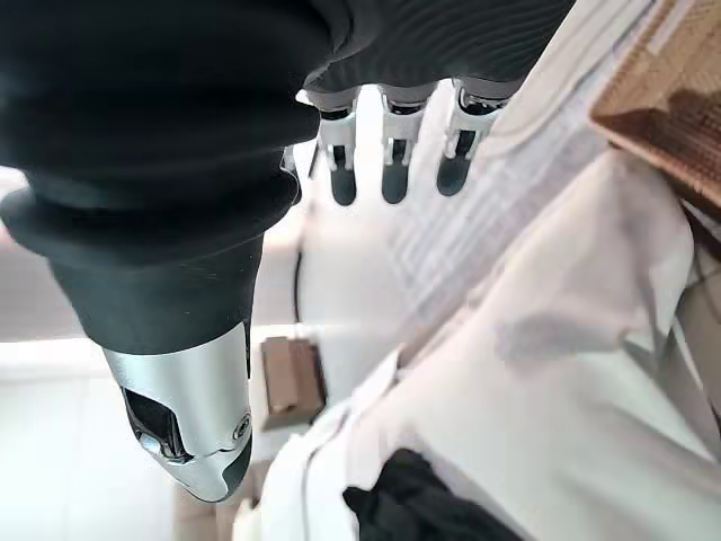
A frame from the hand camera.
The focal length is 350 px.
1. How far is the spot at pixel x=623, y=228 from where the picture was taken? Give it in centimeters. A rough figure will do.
~44 centimeters
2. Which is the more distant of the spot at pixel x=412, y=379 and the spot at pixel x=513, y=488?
The spot at pixel x=412, y=379
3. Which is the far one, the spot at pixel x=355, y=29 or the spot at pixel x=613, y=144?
The spot at pixel x=613, y=144
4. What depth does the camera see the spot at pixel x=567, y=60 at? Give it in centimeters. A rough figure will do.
~77 centimeters
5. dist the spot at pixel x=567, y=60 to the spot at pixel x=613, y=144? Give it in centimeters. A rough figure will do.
~38 centimeters
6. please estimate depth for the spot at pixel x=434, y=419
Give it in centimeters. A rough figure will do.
~49 centimeters
